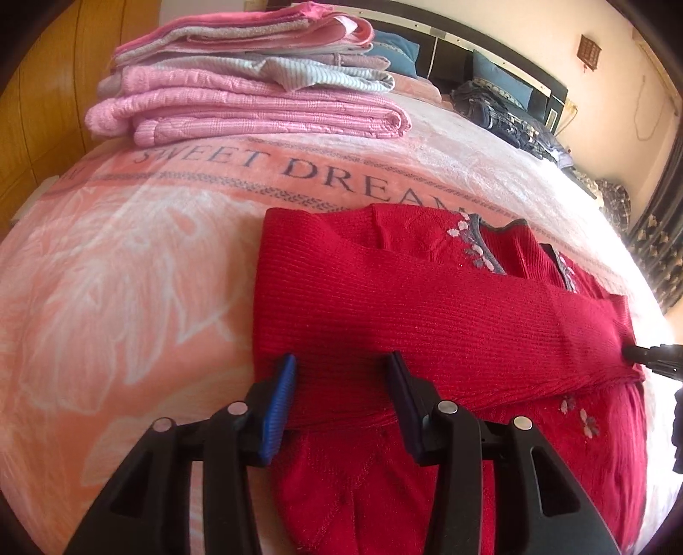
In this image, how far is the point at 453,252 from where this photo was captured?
204mm

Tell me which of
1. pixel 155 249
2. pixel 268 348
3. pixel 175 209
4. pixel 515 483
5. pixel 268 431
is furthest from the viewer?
pixel 175 209

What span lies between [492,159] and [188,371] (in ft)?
2.192

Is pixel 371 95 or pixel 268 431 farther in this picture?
pixel 371 95

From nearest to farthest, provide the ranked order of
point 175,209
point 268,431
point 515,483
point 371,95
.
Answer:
point 515,483
point 268,431
point 175,209
point 371,95

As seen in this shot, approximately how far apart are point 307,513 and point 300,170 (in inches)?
10.65

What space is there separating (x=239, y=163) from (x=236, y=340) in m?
0.195

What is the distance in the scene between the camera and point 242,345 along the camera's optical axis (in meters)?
0.127

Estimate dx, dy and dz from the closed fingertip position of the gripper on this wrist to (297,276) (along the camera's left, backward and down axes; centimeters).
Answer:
(2.3, -1.0, -4.2)

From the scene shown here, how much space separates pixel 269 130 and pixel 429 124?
1.429ft

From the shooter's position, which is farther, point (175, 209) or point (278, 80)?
point (278, 80)

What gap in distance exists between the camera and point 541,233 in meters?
0.294

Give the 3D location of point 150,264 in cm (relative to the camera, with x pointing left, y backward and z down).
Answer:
(12.8, -14.1, -1.7)

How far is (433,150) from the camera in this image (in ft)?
1.260

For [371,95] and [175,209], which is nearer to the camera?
[175,209]

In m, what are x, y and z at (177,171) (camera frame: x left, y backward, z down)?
(0.168, -0.211, -0.122)

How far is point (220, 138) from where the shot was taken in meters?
0.269

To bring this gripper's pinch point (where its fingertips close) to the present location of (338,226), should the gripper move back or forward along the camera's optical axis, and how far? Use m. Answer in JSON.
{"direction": "forward", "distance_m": 0.063}

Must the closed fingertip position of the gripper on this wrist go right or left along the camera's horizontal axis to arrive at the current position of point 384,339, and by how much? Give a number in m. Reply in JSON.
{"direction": "right", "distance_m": 0.022}

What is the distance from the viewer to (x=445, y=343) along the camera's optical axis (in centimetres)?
13.0

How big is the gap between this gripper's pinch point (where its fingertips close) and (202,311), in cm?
8.0

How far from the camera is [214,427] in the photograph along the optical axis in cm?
6.4

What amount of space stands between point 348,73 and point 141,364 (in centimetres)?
39.5

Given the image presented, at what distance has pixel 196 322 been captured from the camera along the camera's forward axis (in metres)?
0.127

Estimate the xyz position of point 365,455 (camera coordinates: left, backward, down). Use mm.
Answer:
(-11, -98, 72)

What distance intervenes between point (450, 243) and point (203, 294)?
0.194m

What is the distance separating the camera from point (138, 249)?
0.479ft
